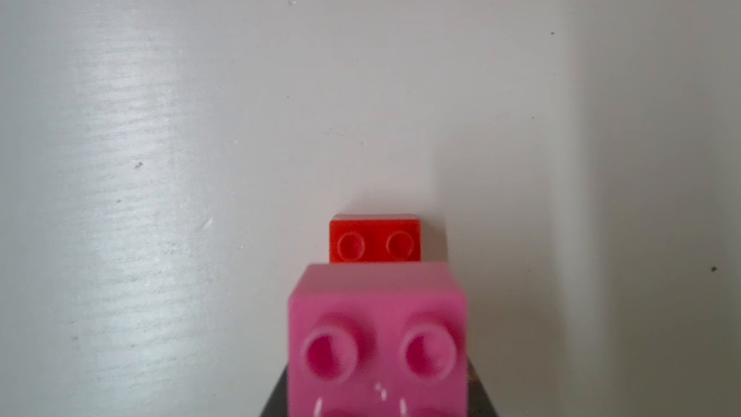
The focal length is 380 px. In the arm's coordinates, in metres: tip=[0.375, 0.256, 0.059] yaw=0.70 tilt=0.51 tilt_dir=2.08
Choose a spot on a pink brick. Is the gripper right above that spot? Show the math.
Pink brick: pixel (375, 371)
Going straight down, the gripper lands at: (375, 382)
Offset right in the image ≈ -0.002 m
Offset up in the image ≈ 0.013 m
Image right, in the arm's axes = (cos(yaw), sin(yaw)) = (cos(0.70), sin(0.70)) = (0.765, 0.644)
Image up, in the arm's axes = (-sin(yaw), cos(yaw)) = (-0.644, 0.765)
Move = offset right × image right + offset up × image up = -0.002 × (0.765, 0.644) + 0.013 × (-0.644, 0.765) = (-0.010, 0.009) m
New position = tip + move = (0.375, 0.256) + (-0.010, 0.009) = (0.365, 0.265) m
Distance to move = √((-0.010)² + 0.009²) = 0.013 m
Lined up (within 0.02 m)? 0.013 < 0.02, so yes
